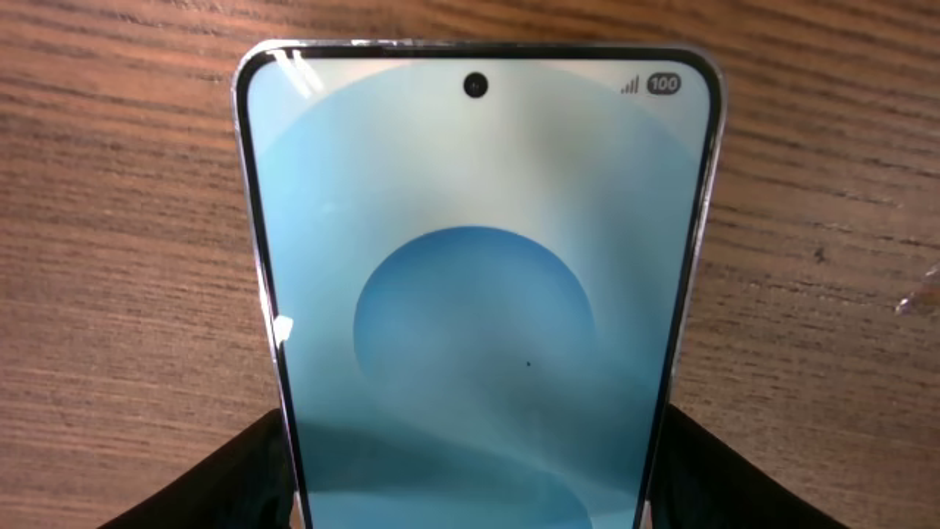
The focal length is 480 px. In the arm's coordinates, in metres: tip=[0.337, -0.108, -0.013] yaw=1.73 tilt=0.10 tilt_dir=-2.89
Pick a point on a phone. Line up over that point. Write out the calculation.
Phone: at (478, 175)
Spot straight below the gripper: (466, 434)
Gap right in the picture ≈ 0.001 m
Gap up in the picture ≈ 0.053 m
Picture right, in the arm's axes = (cos(yaw), sin(yaw)) = (cos(1.73), sin(1.73)) = (-0.159, 0.987)
Picture up, in the arm's axes = (-sin(yaw), cos(yaw)) = (-0.987, -0.159)
Move = gap right × picture right + gap up × picture up = 0.001 × (-0.159, 0.987) + 0.053 × (-0.987, -0.159) = (-0.052, -0.007) m
Target = tip + move = (0.337, -0.108) + (-0.052, -0.007) = (0.285, -0.115) m
Length of the move = √((-0.052)² + (-0.007)²) = 0.052 m
Lined up before the move (within 0.02 m)? 0.052 ≥ 0.02, so no
